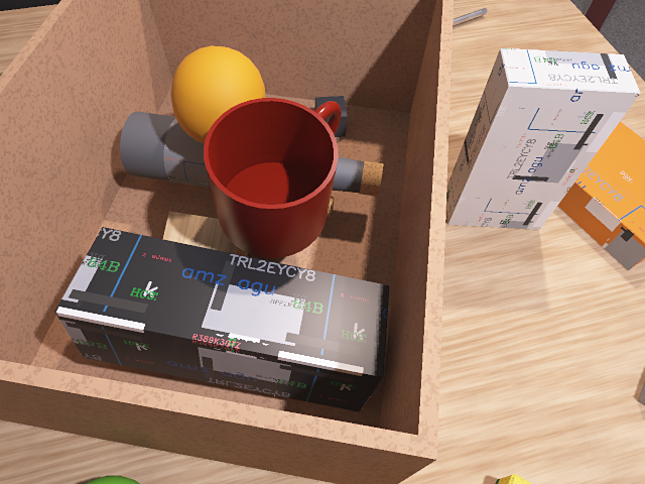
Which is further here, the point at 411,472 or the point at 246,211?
the point at 246,211

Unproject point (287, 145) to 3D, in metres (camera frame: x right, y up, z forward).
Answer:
(-0.028, 0.077, 0.379)

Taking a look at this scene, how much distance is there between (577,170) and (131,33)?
426mm

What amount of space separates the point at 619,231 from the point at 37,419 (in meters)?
0.495

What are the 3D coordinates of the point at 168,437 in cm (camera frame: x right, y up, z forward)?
(-9.1, -11.6, 28.2)

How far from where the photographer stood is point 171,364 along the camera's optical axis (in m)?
0.341

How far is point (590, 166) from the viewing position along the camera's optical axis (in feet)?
1.513

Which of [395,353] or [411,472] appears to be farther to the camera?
[395,353]

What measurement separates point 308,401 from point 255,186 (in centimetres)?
17.6

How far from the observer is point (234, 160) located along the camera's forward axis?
375 millimetres

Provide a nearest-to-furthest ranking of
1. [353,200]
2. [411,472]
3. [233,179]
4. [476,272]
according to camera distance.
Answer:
[411,472]
[233,179]
[476,272]
[353,200]

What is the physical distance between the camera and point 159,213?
0.465 m

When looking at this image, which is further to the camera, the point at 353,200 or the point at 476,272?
the point at 353,200

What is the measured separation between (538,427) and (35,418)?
14.38 inches

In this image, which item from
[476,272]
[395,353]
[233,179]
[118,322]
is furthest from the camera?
[476,272]

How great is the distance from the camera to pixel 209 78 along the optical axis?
34.4cm

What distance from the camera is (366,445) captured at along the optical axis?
0.201 m

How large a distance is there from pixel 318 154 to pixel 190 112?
100 millimetres

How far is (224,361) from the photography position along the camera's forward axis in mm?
323

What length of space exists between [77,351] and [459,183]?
14.22 inches

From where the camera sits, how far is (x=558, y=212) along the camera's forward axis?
1.574ft

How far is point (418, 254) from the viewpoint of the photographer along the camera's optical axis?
0.291m

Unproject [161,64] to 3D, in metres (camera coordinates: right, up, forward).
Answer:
(-0.180, 0.199, 0.530)
